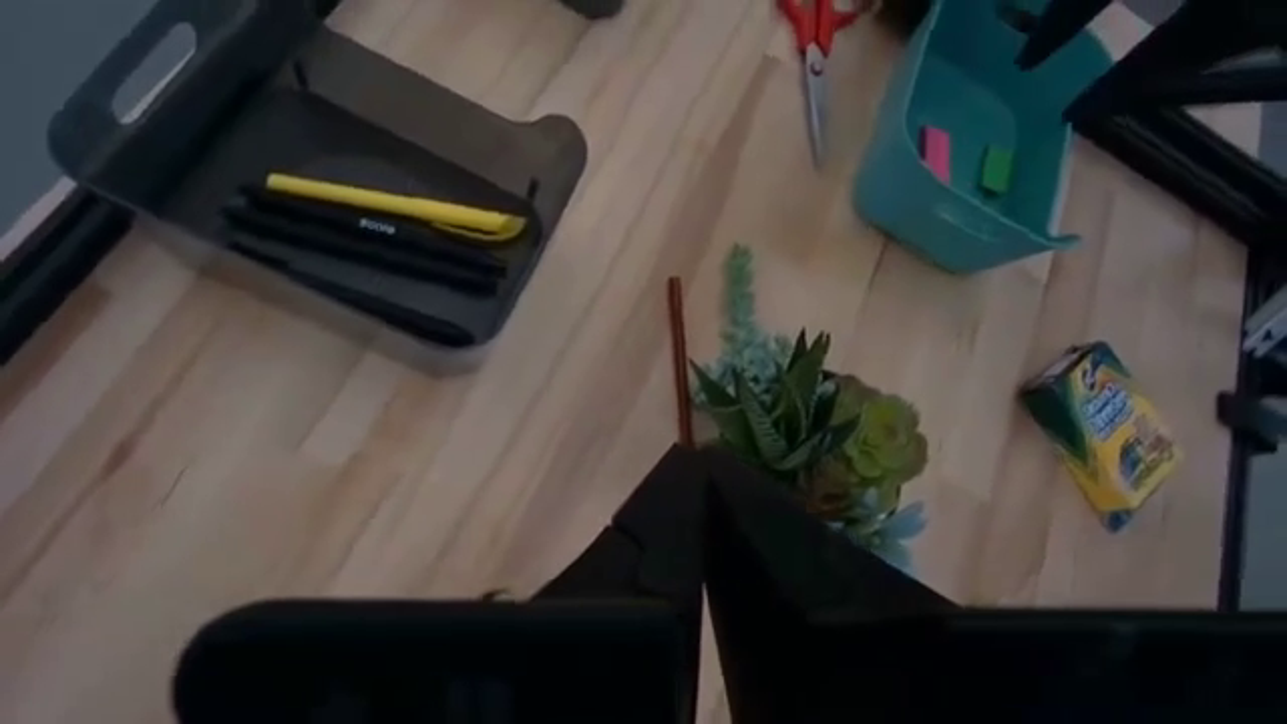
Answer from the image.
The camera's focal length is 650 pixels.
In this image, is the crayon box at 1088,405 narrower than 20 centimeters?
yes
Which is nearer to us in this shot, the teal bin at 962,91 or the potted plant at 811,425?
the potted plant
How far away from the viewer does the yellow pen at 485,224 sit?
36.9 centimeters
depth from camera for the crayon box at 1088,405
44.7 centimeters
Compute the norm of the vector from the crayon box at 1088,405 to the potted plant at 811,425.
27.0 centimeters
